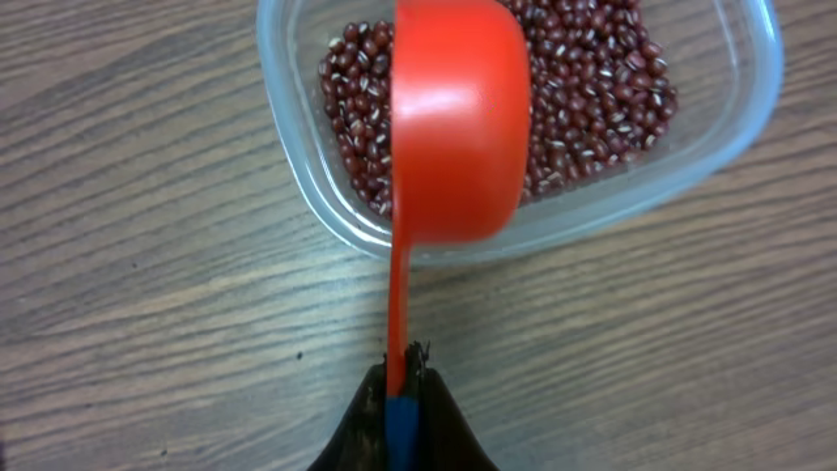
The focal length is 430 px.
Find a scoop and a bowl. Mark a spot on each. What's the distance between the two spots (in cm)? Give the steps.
Scoop: pixel (461, 56), depth ≈ 9.1 cm
Bowl: pixel (699, 144), depth ≈ 14.1 cm
Difference in the image plane ≈ 8.6 cm
Depth difference = 14.1 − 9.1 = 5.0 cm
Total distance = √(difference in the image plane² + depth difference²) = √(8.6² + 5.0²) = 9.9 cm
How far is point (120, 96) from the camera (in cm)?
20.0
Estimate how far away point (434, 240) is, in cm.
10.1
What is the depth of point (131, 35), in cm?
20.2
